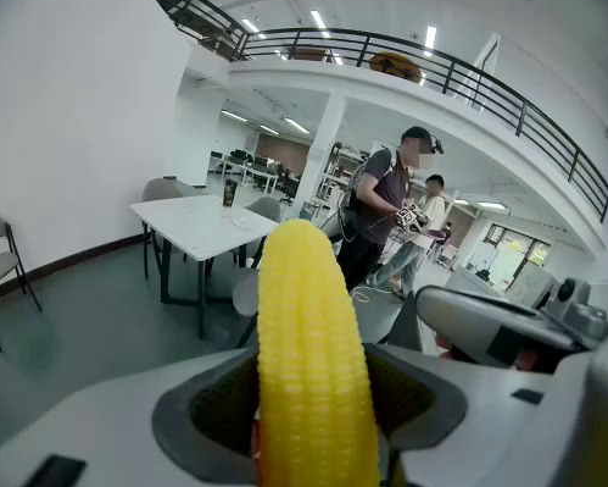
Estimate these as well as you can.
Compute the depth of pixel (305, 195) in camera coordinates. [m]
2.860 m.
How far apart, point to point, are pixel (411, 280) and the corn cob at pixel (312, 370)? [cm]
282.7 cm.
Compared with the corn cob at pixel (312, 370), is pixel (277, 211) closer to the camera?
No.
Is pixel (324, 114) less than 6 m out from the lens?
Yes.
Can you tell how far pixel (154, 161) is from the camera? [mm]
1413 mm.
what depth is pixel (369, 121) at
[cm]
334.7 cm.
